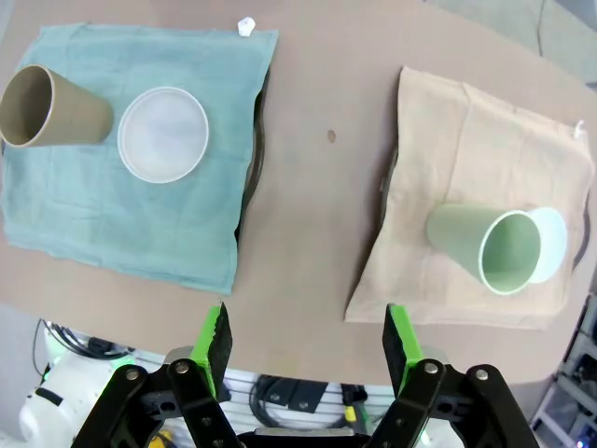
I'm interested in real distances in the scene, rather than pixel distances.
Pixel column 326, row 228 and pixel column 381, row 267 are 0.09 metres apart.
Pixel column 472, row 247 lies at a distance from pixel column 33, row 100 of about 0.50 metres.
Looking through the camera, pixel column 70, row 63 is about 0.37 metres away.
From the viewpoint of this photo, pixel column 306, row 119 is 0.42 metres away.
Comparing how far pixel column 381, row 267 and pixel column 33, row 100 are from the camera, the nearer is pixel column 33, row 100.
